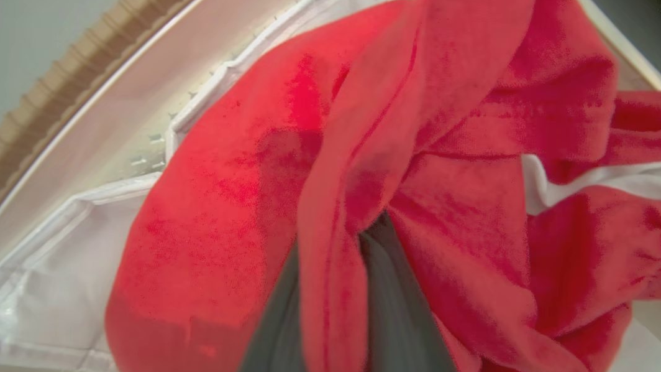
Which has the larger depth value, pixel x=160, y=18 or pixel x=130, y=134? pixel x=130, y=134
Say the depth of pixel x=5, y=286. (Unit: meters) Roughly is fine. 0.13 m
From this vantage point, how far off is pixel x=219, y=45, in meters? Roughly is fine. 0.16 m
